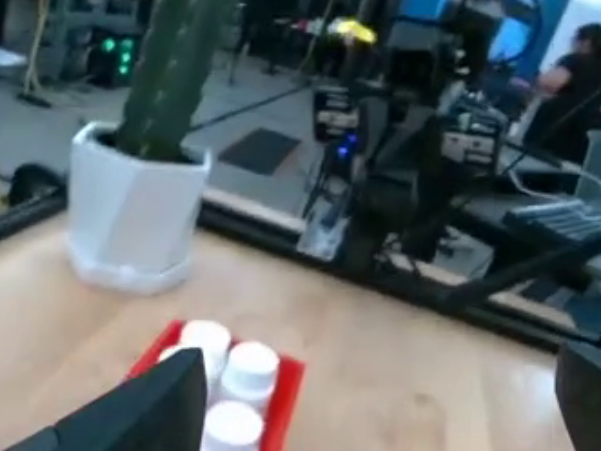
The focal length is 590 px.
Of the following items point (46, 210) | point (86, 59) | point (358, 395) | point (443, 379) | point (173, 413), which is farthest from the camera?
point (86, 59)

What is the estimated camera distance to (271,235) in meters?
0.826

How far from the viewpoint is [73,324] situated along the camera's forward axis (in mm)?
528

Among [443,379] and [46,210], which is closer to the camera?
[443,379]

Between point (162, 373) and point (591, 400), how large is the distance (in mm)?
69

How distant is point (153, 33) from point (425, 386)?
44.0cm

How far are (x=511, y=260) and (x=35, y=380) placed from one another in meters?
0.886

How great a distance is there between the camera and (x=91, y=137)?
1.988 feet

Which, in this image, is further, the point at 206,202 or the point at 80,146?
the point at 206,202

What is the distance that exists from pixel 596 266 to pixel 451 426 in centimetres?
57.0

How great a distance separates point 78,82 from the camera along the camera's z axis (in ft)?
16.450

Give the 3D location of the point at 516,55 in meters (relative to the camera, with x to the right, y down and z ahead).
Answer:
(0.592, -0.464, 1.612)

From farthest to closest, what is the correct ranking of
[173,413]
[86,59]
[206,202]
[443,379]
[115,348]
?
1. [86,59]
2. [206,202]
3. [443,379]
4. [115,348]
5. [173,413]

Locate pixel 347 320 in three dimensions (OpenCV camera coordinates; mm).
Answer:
(56, 113, 691)

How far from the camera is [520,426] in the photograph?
1.928 ft

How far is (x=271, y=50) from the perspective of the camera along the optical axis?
5817 millimetres

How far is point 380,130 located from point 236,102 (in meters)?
5.307

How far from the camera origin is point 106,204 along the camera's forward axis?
1.867ft

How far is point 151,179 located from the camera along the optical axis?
0.557 metres

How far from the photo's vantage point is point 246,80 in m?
5.926

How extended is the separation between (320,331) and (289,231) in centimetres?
23.4

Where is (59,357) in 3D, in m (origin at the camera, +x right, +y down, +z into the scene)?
(-0.197, 0.108, 0.481)
